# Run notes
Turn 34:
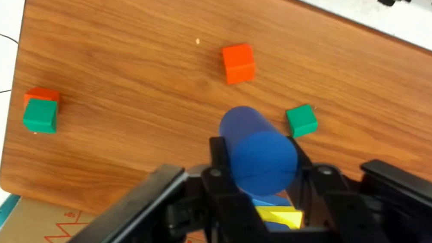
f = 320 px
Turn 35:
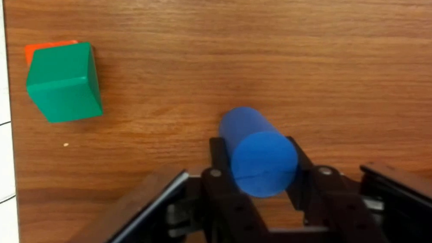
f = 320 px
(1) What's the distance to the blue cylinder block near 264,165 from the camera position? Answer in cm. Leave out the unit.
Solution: 14.3
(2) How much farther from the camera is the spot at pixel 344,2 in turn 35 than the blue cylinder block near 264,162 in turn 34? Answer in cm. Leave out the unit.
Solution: 5.7
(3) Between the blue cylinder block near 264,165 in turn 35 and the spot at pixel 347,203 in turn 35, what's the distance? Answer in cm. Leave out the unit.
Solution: 4.6
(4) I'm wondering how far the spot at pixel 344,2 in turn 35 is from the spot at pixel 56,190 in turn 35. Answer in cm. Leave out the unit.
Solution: 22.1
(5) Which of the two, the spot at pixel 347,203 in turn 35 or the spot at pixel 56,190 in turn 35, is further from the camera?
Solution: spot at pixel 56,190 in turn 35
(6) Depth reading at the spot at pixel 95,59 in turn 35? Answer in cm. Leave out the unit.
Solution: 19.3
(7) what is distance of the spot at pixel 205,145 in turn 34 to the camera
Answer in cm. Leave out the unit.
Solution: 40.7
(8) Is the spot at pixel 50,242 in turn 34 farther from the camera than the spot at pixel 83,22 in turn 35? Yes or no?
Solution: yes
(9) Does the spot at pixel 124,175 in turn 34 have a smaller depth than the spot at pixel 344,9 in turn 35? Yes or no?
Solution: no
